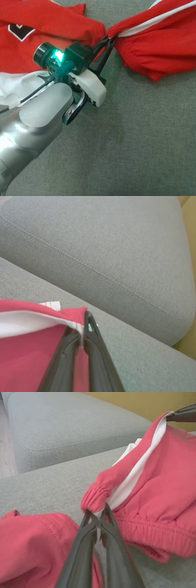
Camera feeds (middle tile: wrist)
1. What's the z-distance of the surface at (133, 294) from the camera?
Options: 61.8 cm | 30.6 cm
30.6 cm
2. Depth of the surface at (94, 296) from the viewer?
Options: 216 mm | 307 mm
307 mm
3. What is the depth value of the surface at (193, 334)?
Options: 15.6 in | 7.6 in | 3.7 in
15.6 in
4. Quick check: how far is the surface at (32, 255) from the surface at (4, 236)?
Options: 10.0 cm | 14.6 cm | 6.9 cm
6.9 cm
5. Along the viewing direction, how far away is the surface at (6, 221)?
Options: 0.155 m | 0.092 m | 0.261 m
0.261 m
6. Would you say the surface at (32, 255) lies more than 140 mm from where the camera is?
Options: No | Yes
Yes
